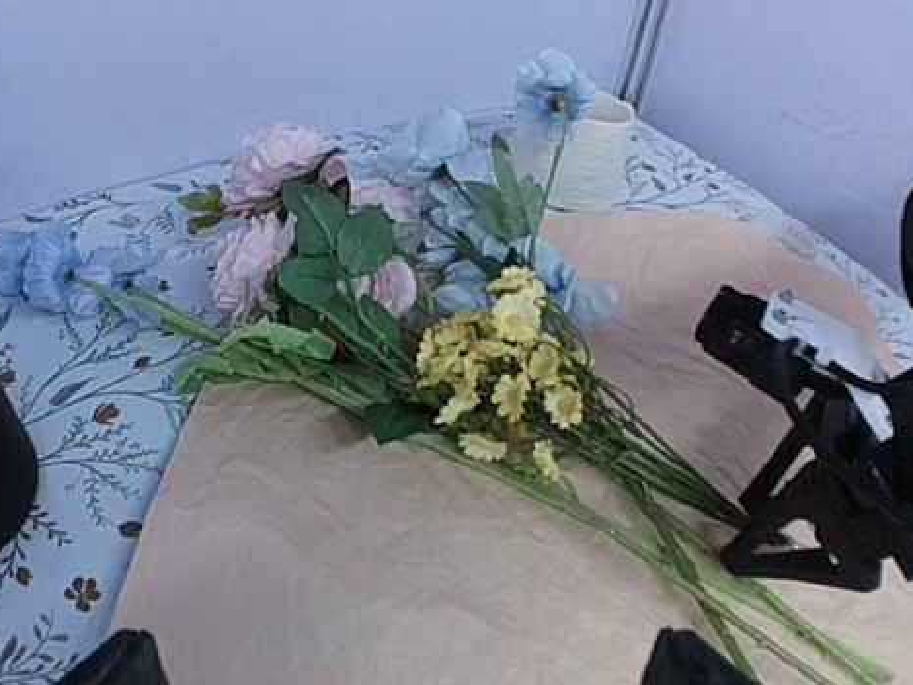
Q1. Suppose the image were accidentally flipped horizontally. Would the green leaf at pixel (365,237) then show up to the right or left of the pale blue bloom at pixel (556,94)?
A1. right

Q2. Would the pale blue bloom have to shift right in the image to move horizontally toward the green leaf?
A2. no

Q3. In a coordinate system for this image where y increases upward, would the green leaf get a lower y value than the pale blue bloom?
A3. yes

